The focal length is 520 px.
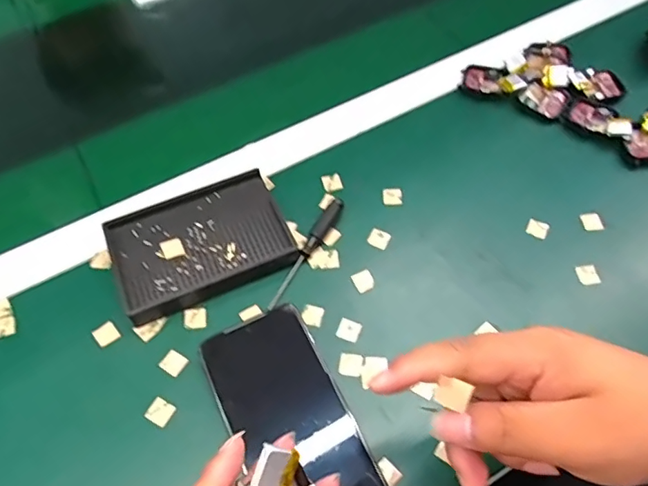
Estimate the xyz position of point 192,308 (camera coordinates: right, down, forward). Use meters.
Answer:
(-0.102, 0.051, 0.399)

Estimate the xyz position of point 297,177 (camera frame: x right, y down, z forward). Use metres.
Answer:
(-0.024, -0.059, 0.463)

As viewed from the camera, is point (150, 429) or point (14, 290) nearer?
point (150, 429)

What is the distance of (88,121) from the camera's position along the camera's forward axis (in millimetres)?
1210

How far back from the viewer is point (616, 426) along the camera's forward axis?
0.227m

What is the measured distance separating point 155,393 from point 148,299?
68 mm

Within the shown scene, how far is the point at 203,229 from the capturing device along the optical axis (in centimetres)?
42.2

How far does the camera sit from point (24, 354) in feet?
1.269

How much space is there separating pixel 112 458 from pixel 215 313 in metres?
0.120

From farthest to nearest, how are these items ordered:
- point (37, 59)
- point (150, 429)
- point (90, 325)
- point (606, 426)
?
point (37, 59)
point (90, 325)
point (150, 429)
point (606, 426)

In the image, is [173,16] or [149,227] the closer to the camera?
[149,227]

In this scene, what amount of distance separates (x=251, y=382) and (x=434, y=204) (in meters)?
0.215

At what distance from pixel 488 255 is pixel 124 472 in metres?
0.315

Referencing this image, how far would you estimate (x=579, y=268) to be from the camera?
0.411 m

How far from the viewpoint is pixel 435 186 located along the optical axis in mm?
457

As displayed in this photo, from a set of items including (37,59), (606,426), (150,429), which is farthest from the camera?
(37,59)

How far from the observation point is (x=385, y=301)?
1.331 feet

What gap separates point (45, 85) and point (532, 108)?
41.70 inches

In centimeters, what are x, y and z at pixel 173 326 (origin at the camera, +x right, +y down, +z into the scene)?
(-11.5, 6.4, 39.4)

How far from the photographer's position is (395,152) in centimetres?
47.5

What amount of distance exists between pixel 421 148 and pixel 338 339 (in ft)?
0.660

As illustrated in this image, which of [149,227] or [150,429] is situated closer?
[150,429]

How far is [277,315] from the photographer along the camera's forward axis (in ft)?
1.244
